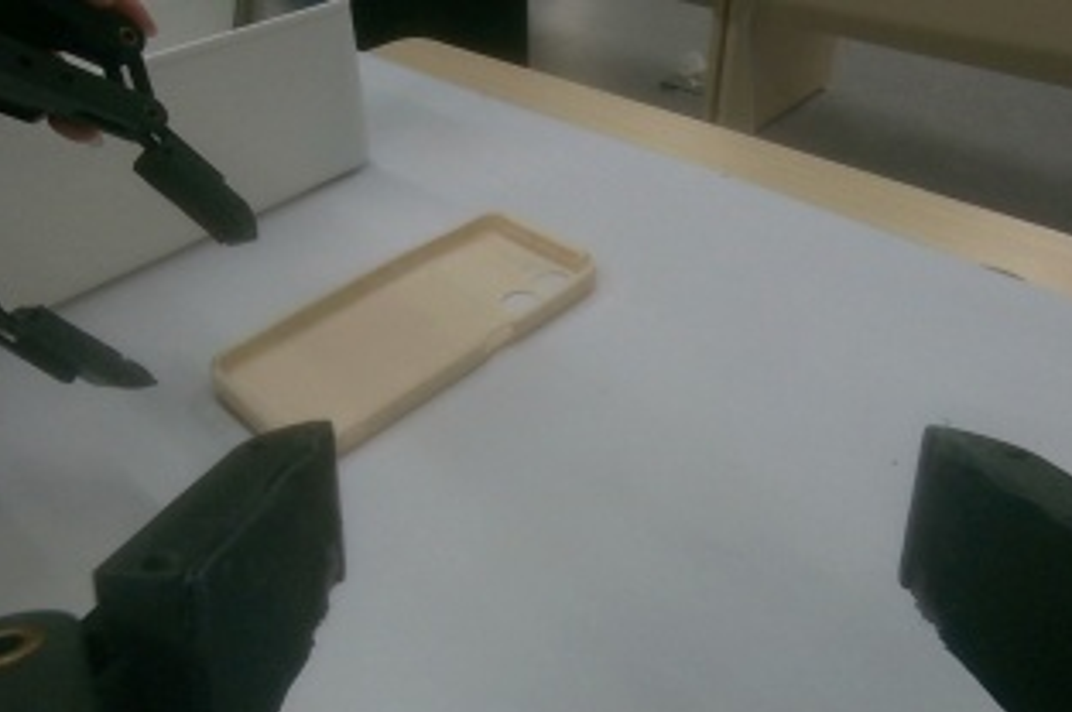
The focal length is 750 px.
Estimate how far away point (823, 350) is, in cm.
32.0
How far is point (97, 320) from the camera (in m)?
0.349
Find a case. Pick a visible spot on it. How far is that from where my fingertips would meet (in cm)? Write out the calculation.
Where the fingertips would meet: at (612, 454), depth ≈ 11.2 cm
Case: at (402, 323), depth ≈ 34.1 cm
Ahead = object depth - fingertip depth = 34.1 - 11.2 = 22.9 cm
Right of the fingertips ≈ -7.8 cm
Down from the fingertips ≈ -4.6 cm
Distance = sqrt(ahead^2 + right^2 + down^2) = sqrt(22.9^2 + (-7.8)^2 + (-4.6)^2) = 24.6 cm
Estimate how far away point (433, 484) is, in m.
0.273
